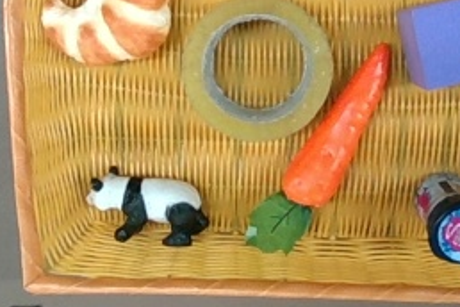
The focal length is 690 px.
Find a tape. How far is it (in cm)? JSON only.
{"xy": [248, 125], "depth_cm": 52.2}
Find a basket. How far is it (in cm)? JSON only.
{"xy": [82, 122], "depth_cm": 56.5}
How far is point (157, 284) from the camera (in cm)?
51.9
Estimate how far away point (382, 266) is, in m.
0.551
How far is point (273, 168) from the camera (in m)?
0.574
